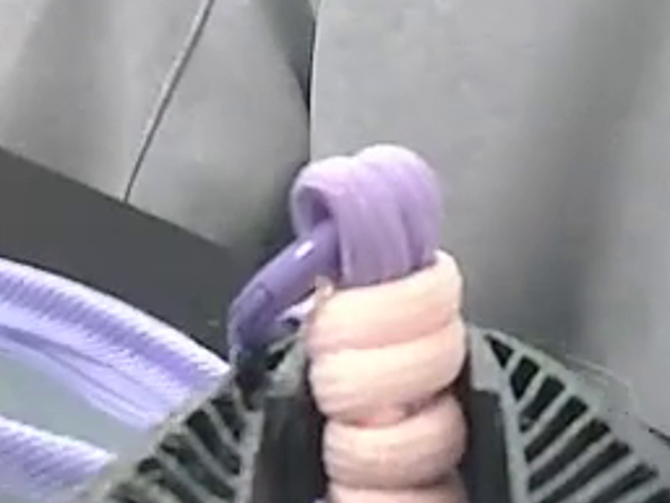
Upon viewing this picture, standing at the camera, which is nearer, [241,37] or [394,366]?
[394,366]

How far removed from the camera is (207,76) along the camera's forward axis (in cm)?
61.5

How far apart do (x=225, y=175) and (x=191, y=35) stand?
0.245ft

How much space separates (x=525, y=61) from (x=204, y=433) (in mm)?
434

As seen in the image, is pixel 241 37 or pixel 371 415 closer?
pixel 371 415

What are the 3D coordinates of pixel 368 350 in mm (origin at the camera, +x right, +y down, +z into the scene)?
(4, 10, 126)

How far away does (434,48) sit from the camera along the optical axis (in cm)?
54.3

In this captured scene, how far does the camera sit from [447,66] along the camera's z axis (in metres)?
0.544

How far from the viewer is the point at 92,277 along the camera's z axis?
0.532 m

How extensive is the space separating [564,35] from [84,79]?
0.867ft

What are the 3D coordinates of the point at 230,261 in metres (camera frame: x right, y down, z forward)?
(-0.047, 0.004, 0.547)

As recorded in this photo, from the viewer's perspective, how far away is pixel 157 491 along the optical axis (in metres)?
0.109

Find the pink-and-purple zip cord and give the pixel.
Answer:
[366,215]

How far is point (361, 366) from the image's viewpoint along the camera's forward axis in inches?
4.92

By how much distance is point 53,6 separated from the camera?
0.627m

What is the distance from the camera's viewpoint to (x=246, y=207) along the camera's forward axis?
2.060 ft

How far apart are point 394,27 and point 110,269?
169 millimetres
